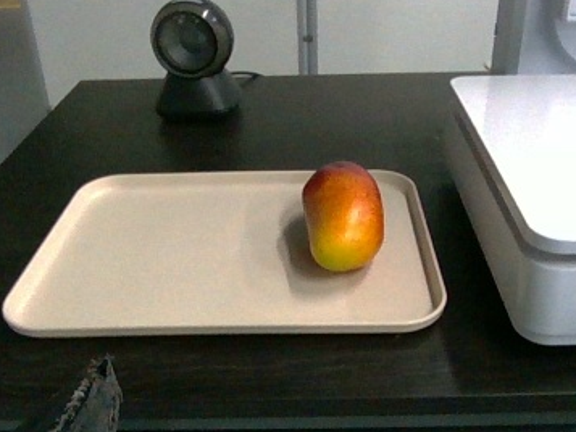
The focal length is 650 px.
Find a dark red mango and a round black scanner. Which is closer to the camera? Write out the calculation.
Dark red mango: at (342, 216), depth ~ 45.7 cm
Round black scanner: at (194, 54), depth ~ 72.7 cm
Compare the depths: 45.7 < 72.7
Closer: dark red mango
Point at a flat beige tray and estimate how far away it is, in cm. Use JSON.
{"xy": [173, 258], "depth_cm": 50.1}
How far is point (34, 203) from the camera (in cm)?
58.9
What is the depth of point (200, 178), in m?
0.602
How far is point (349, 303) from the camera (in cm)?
44.7
